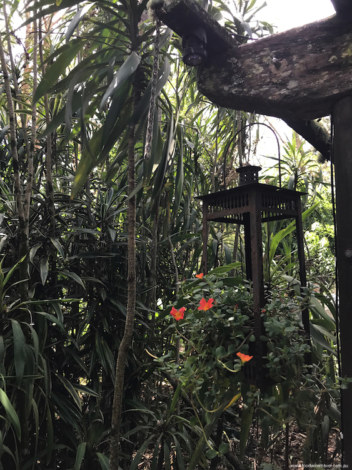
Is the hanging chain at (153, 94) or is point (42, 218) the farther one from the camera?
point (42, 218)

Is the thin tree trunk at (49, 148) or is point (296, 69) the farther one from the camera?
thin tree trunk at (49, 148)

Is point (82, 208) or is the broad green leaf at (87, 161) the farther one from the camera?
point (82, 208)

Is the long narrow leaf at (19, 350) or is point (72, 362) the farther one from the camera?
point (72, 362)

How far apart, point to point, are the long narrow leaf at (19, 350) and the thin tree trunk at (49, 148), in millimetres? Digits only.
924

